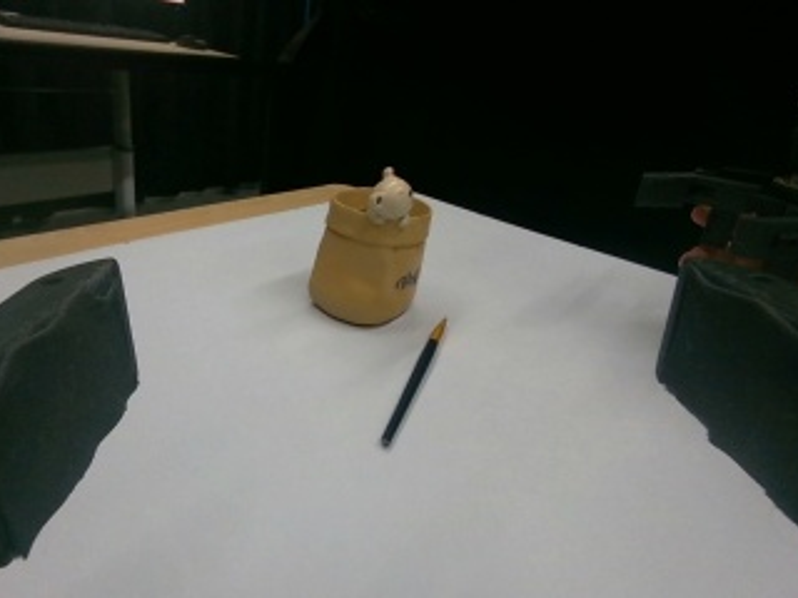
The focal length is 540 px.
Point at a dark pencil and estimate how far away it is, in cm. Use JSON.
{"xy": [412, 382], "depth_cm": 31.6}
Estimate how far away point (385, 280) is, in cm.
36.1
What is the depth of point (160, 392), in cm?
28.1
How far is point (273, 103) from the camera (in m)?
1.507
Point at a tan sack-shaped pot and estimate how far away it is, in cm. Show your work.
Position in the image: (367, 260)
Edges: (353, 325), (392, 170)
Size in the image = √((392 - 353)² + (325 - 170)²) = 160 px
True size ≈ 10.6 cm
Depth = focal length · true size / size in the image = 540 · 10.6 / 160 = 35.8 cm
